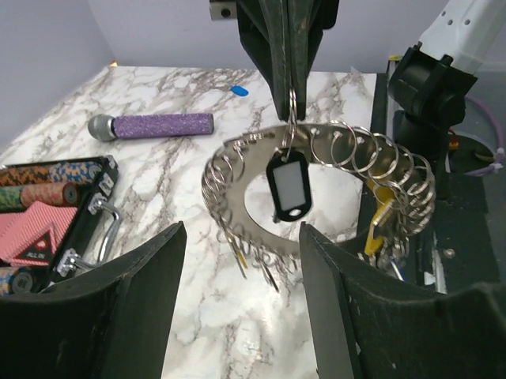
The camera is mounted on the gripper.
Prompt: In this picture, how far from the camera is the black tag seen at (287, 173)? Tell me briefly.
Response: Estimated at 6.2 inches.

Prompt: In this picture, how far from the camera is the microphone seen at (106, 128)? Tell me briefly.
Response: Estimated at 22.4 inches.

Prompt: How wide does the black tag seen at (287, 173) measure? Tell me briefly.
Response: 0.8 inches, roughly.

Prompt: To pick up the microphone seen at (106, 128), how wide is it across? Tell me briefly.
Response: About 1.6 inches, judging by the image.

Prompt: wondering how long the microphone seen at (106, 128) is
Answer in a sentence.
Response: It's about 9.3 inches long.

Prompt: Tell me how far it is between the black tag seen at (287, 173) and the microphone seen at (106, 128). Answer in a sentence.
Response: That's roughly 20.4 inches.

